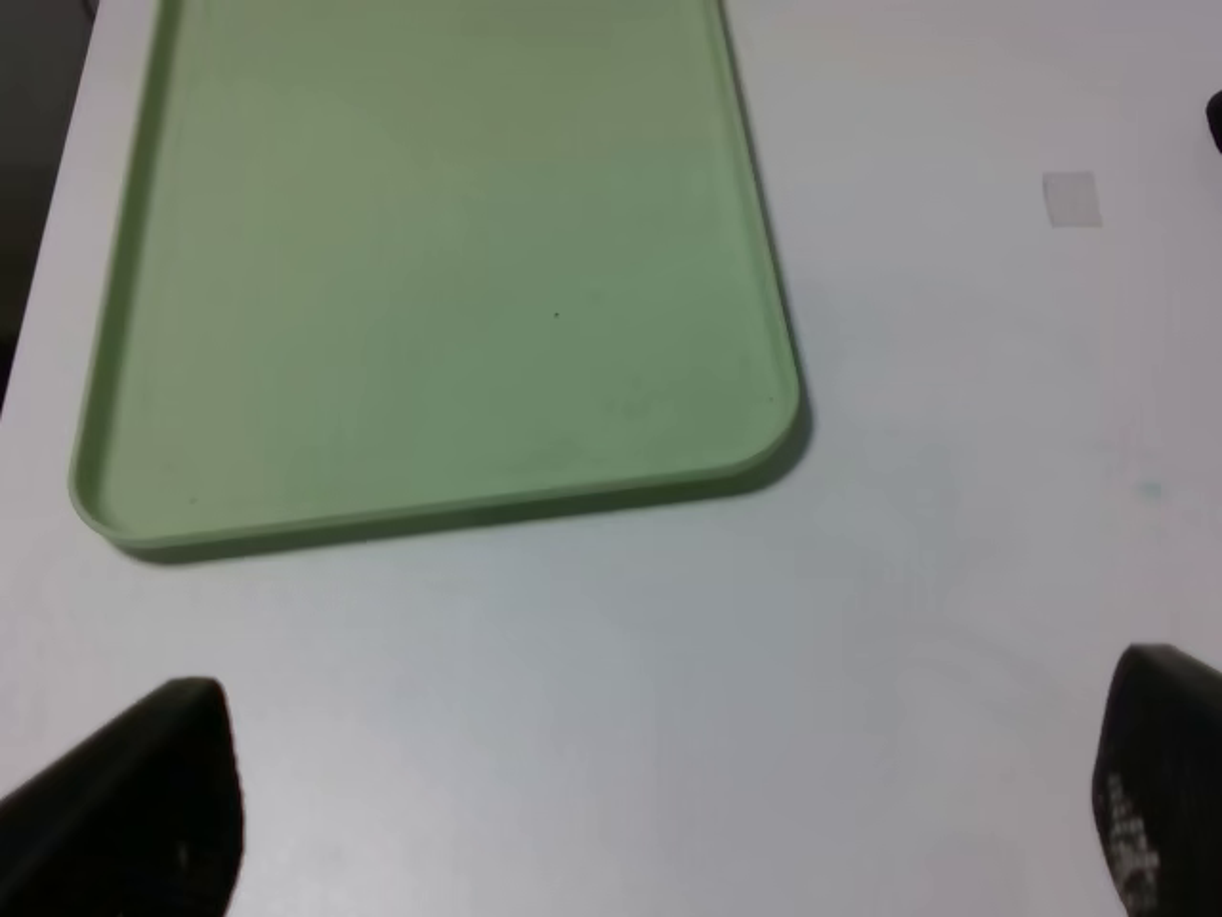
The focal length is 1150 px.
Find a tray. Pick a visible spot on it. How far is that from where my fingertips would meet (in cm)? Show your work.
Where the fingertips would meet: at (653, 748), depth ≈ 12.4 cm
Tray: at (443, 256), depth ≈ 45.3 cm
Ahead = object depth - fingertip depth = 45.3 - 12.4 = 32.9 cm
Right of the fingertips ≈ -7.3 cm
Down from the fingertips ≈ -11.2 cm
Total distance = √(ahead² + right² + down²) = √(32.9² + (-7.3)² + (-11.2)²) = 35.5 cm
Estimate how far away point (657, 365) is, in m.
0.42
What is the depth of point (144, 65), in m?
0.53
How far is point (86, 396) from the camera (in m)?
0.42
